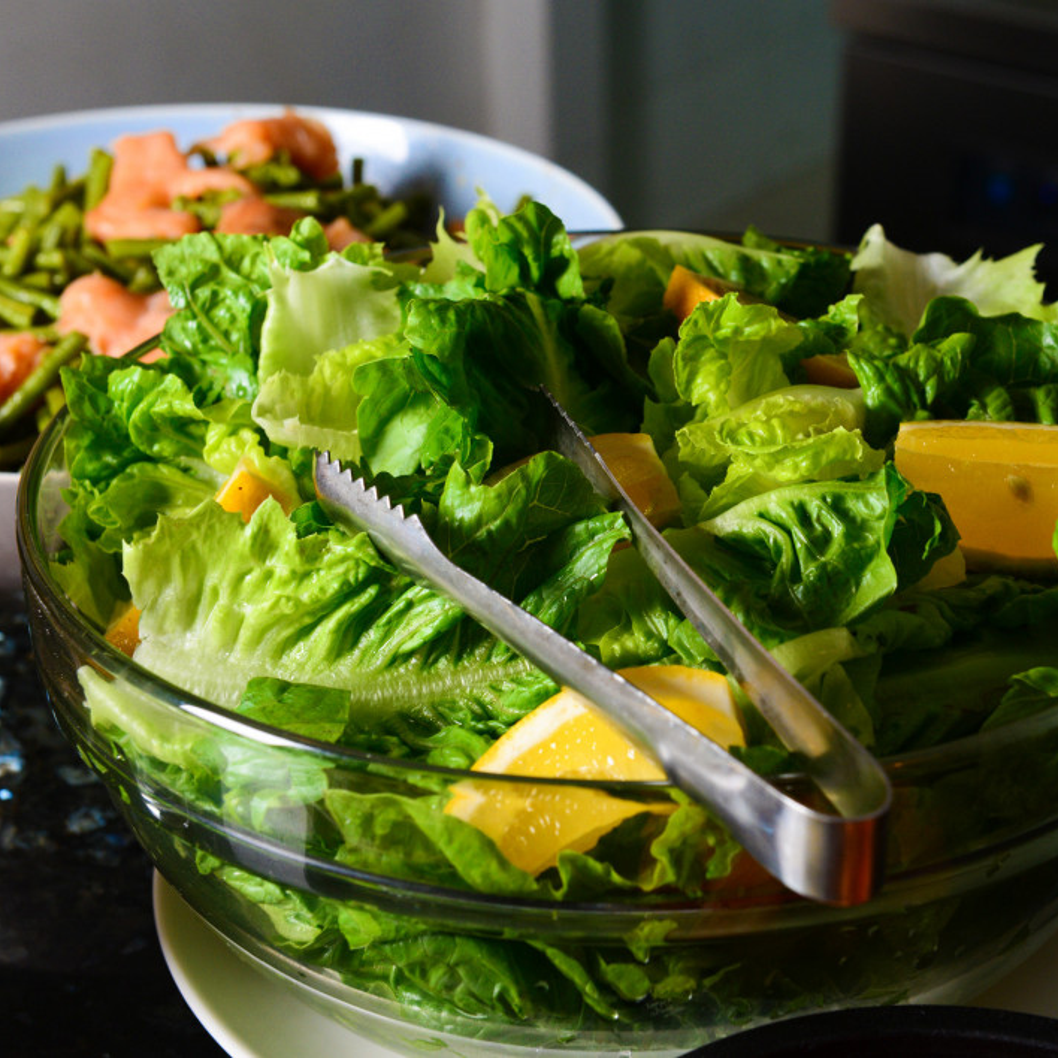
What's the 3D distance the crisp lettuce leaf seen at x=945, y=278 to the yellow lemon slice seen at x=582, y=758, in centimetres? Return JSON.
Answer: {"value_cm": 25.6}
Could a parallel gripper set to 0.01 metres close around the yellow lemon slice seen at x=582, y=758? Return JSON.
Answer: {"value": false}
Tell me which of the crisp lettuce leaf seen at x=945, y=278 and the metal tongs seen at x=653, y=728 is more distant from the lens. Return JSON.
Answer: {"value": "crisp lettuce leaf"}
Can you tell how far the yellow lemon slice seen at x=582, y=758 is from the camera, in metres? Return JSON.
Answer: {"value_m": 0.456}
